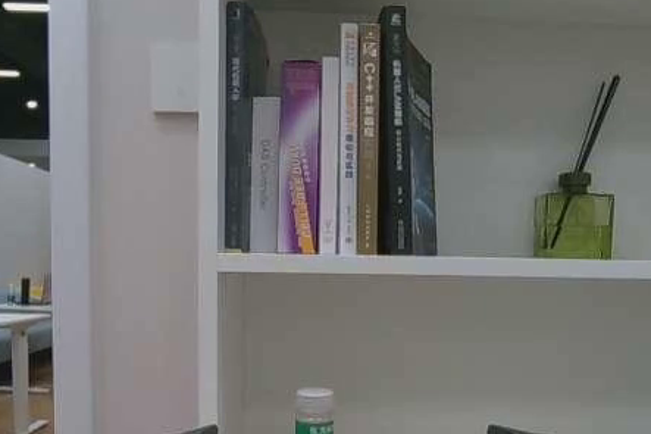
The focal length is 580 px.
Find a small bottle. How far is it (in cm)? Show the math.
Position in the image: (575, 215)
Edges: (535, 214), (613, 216)
Size in pixels = √((613 − 535)² + (216 − 214)²) = 78 px
Actual size ≈ 10.0 cm
Depth = focal length × actual size ÷ size in pixels = 580 × 10.0 ÷ 78 = 74.4 cm
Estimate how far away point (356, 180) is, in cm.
59.3
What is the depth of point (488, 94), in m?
0.77
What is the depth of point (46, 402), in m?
4.09
